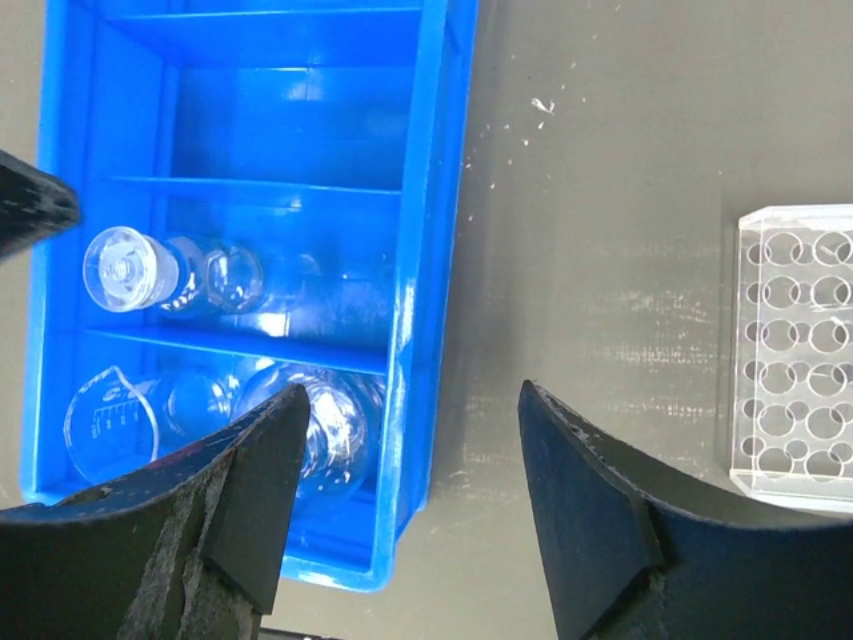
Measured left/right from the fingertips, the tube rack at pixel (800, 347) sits 0.188 meters right.
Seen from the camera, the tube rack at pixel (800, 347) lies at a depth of 0.254 meters.
